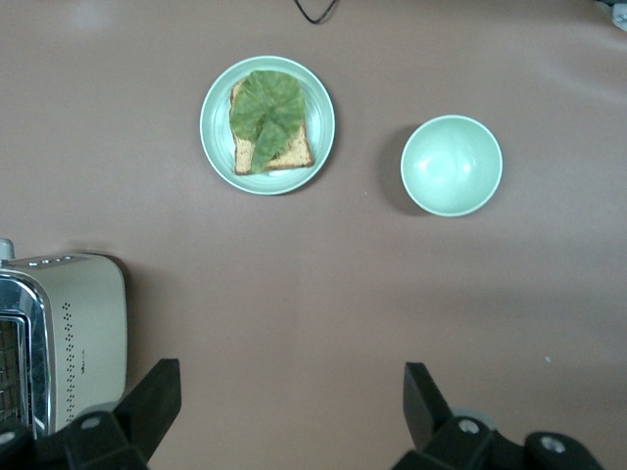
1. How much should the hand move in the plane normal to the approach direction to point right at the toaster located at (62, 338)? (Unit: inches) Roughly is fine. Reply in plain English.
To line the gripper up with the toaster located at (62, 338) in its own frame, it should move 12 inches left and 3 inches down.
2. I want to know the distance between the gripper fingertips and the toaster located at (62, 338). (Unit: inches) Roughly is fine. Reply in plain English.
The distance from the fingertips to the toaster located at (62, 338) is 17 inches.
